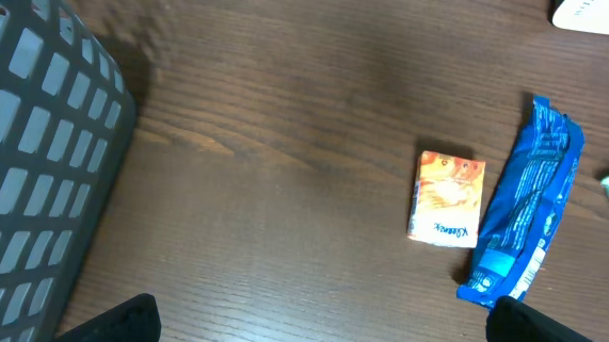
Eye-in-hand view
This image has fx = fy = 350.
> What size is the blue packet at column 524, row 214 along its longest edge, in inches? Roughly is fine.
7 inches
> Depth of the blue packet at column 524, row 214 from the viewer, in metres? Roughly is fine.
0.28 metres
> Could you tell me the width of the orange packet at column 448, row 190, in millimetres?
54 millimetres
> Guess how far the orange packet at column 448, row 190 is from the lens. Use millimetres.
286 millimetres
